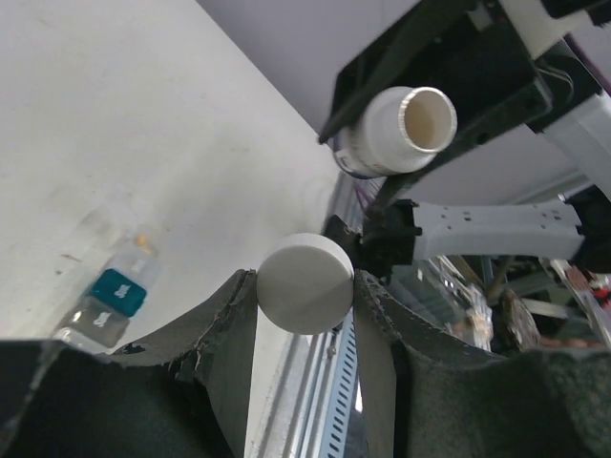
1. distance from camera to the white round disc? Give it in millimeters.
140
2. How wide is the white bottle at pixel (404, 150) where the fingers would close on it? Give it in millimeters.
47
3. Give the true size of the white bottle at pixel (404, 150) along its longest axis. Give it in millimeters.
68
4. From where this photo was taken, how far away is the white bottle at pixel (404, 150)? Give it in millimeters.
200
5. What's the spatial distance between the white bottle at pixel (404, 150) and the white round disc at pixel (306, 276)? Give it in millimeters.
100
